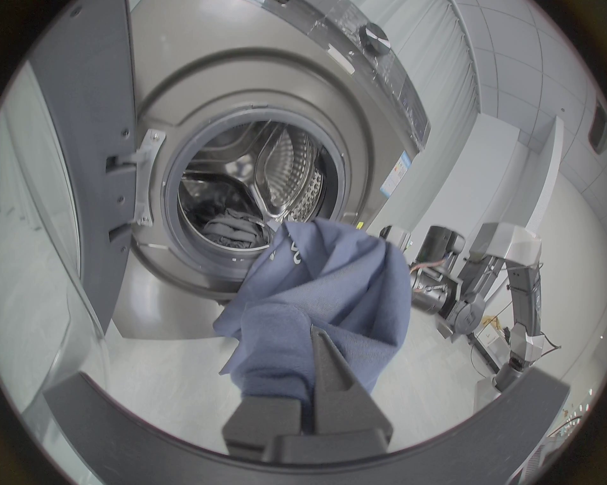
Question: I want to know how far the point at 317,116 is from the camera.
Answer: Approx. 0.205 m

Question: I want to know how far the point at 419,176 is from the camera.
Answer: Approx. 1.414 m

Question: I want to know how far the point at 218,296 is from the camera.
Answer: Approx. 0.331 m

Question: I want to know how far the point at 195,246 is from the camera.
Answer: Approx. 0.266 m

Question: I want to know how far the point at 279,213 is from the camera.
Answer: Approx. 0.638 m

Question: I want to know how far the point at 344,119 is from the camera.
Answer: Approx. 0.221 m

Question: In the actual world, the point at 317,116 is how far from the point at 419,179?
Answer: Approx. 1.772 m

